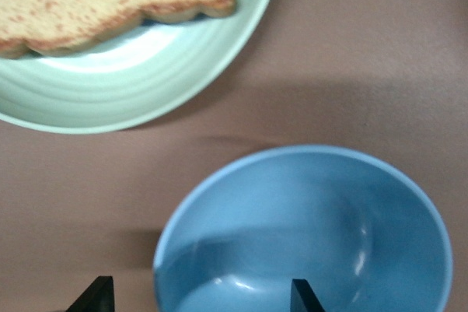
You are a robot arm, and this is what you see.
Operator: Compute the x-y correction (end-effector frame, no approach) needed to point the gripper at the blue bowl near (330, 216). No need to be exact. Answer in a sentence.
Robot: It needs 0.07 m to the right and 0.04 m up.
